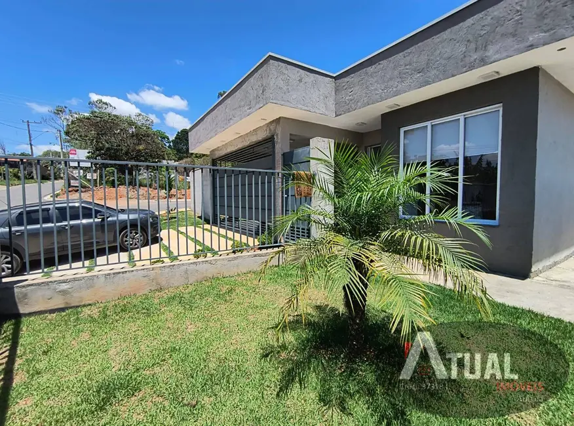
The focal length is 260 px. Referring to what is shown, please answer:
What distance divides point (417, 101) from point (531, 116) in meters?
2.17

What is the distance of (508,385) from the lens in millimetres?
2018

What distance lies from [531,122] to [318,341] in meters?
5.11

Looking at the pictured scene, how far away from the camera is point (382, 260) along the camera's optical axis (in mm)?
1860

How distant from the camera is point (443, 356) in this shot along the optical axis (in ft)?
7.76

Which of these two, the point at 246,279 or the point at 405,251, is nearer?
the point at 405,251

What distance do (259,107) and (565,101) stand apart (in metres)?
6.45

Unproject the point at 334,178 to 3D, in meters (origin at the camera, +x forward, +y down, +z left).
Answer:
(2.57, -0.34, -0.47)

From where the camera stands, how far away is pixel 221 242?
251 inches

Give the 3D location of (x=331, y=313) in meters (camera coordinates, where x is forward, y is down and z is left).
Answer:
(3.28, 1.28, -0.56)

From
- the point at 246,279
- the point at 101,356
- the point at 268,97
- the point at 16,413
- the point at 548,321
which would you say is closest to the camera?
the point at 16,413

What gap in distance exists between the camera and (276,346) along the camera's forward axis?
8.48ft

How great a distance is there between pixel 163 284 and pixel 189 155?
44713 mm

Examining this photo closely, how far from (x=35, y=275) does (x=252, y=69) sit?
5.91 meters

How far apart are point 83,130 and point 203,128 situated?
2208 cm

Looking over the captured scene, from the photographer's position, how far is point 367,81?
6141 millimetres

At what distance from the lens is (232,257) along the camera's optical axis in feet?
15.5

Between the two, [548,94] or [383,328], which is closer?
[383,328]

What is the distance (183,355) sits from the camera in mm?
2459

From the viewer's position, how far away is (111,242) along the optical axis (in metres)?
5.88

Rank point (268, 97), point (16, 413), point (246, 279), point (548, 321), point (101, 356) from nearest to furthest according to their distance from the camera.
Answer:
point (16, 413) < point (101, 356) < point (548, 321) < point (246, 279) < point (268, 97)

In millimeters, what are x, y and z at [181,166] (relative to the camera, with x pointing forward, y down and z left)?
(4215, -757, 1734)

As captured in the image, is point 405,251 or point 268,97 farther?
point 268,97
